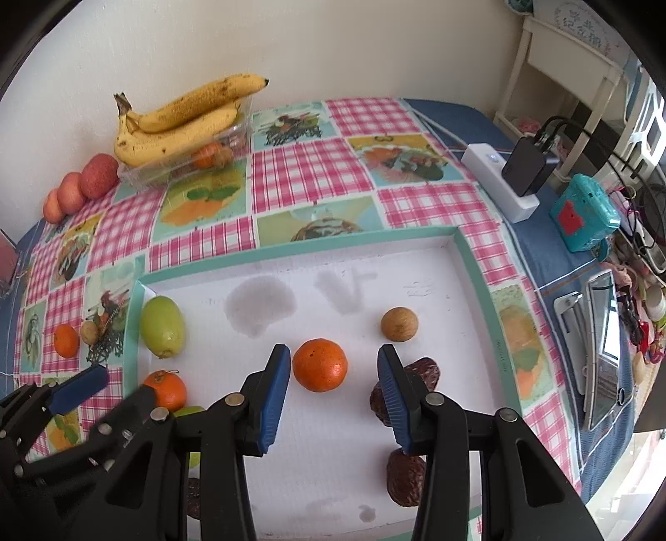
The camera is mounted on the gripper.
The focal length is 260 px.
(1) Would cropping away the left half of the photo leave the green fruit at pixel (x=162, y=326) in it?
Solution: no
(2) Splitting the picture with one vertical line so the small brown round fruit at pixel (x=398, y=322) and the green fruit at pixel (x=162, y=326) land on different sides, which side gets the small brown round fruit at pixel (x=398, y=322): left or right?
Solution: right
